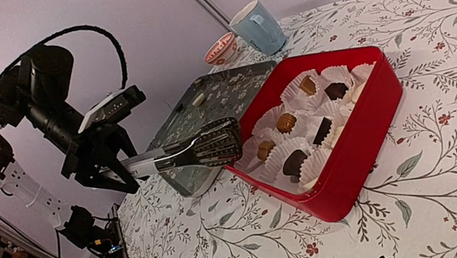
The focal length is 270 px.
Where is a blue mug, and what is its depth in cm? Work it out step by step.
Position in the image: (260, 26)
Edges: (247, 43), (273, 17)
Apparent span = √((273 − 247)² + (43 − 17)²) = 37 px
Actual span ≈ 7.6 cm
Distance = focal length × actual span ÷ apparent span = 270 × 7.6 ÷ 37 = 55.5 cm
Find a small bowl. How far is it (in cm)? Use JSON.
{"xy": [220, 48], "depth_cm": 75.9}
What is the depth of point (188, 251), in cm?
38.2
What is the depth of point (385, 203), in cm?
22.3
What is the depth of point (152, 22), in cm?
78.0
